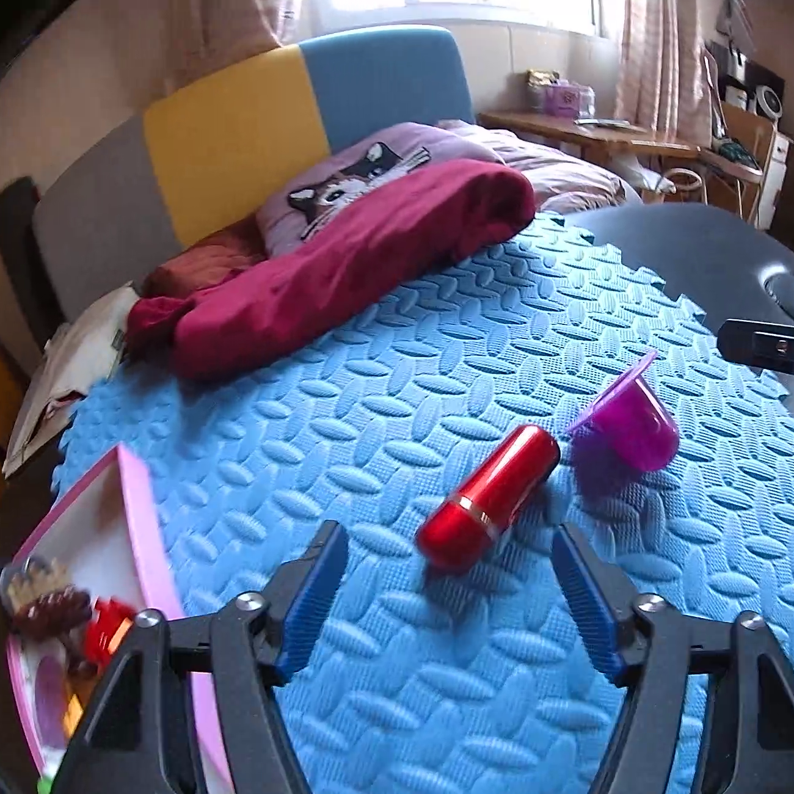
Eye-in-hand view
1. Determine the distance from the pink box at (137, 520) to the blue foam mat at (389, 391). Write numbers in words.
sixteen centimetres
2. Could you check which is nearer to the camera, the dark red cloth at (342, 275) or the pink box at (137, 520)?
the pink box
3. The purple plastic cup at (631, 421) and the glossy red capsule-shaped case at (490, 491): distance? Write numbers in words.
seven centimetres
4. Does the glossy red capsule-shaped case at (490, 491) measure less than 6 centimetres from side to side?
yes
